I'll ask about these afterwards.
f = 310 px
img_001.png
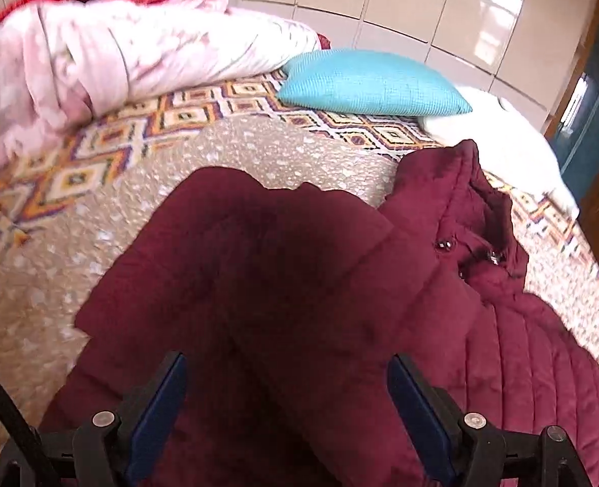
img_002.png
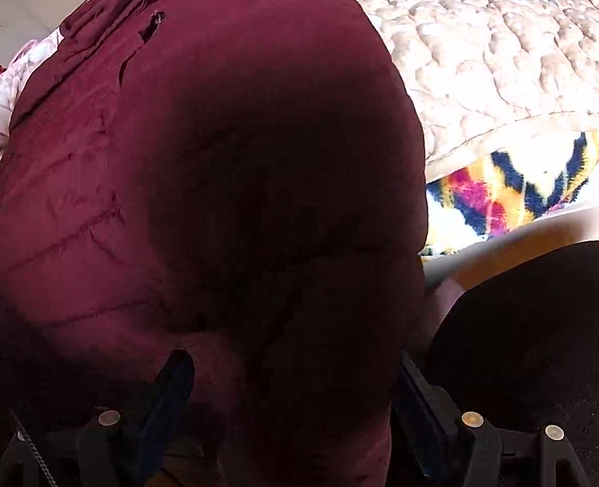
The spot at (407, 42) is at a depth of 10 cm.
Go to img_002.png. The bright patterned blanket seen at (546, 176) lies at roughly 10 cm from the camera.
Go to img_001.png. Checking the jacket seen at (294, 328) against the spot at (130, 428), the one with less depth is the spot at (130, 428).
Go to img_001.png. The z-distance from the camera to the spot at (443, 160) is 42 cm.
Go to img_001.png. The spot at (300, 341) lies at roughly 19 cm from the camera.
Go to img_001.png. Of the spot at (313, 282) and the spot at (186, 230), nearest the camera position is the spot at (313, 282).
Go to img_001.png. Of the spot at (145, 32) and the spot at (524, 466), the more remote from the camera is the spot at (145, 32).
